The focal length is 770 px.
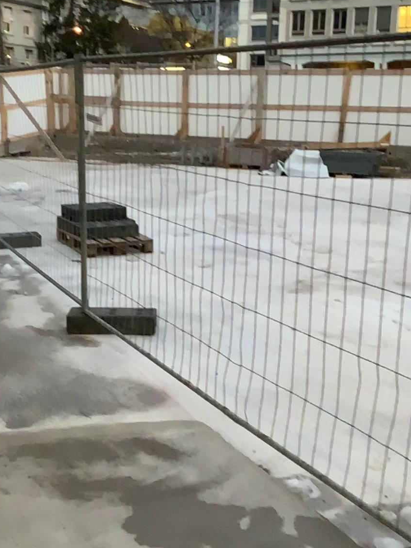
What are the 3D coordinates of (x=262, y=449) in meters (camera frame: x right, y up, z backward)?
(0.28, -0.86, -3.77)

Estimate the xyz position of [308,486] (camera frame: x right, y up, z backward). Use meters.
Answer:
(0.46, -0.95, -3.47)

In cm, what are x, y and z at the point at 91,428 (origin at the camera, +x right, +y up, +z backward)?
(-60, -81, -400)

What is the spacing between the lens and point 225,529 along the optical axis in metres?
3.04

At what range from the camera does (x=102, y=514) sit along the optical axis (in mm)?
3114

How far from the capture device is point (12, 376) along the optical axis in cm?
470

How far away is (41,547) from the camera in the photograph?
9.34 ft

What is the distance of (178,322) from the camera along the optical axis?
14.5 ft

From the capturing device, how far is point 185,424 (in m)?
4.07

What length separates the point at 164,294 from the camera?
4574mm

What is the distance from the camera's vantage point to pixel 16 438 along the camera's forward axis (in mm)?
3830

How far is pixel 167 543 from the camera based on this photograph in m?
2.92
